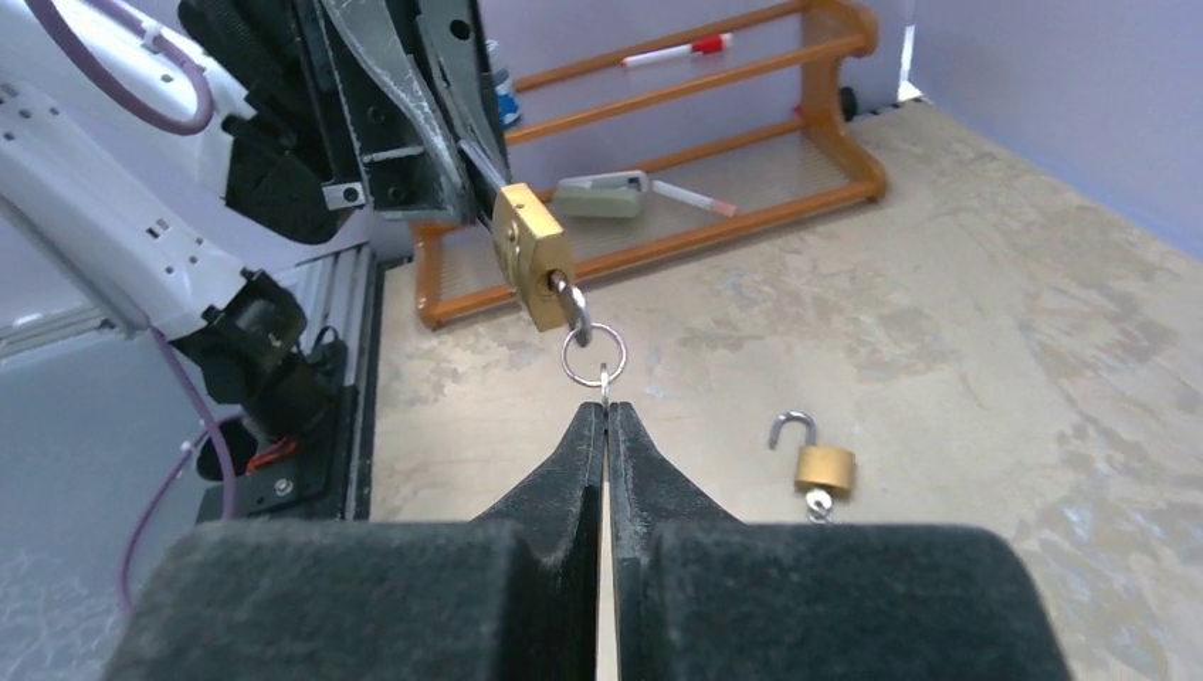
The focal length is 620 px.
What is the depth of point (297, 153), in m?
0.330
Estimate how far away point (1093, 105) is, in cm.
55.8
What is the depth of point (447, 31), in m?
0.217
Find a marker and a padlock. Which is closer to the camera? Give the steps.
Marker: pixel (712, 43), depth: about 60.9 cm
Padlock: pixel (824, 461), depth: about 42.1 cm
Compare the depths: 42.1 < 60.9
Closer: padlock
